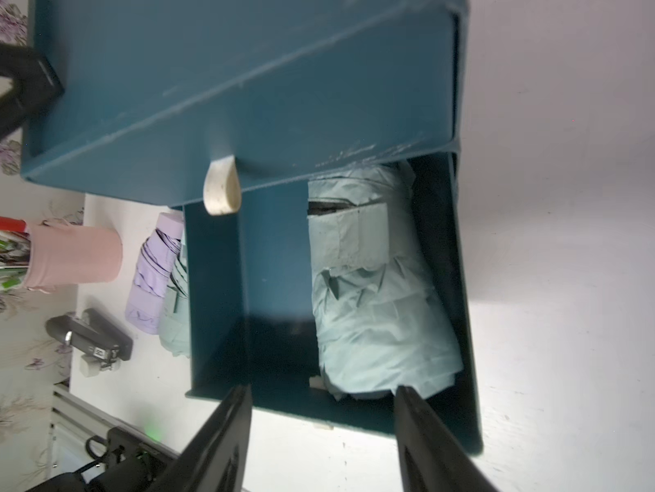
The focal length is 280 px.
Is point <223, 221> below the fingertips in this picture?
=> No.
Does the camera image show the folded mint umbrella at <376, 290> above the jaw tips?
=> Yes.
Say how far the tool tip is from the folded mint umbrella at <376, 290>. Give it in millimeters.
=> I'd put it at 64 millimeters.
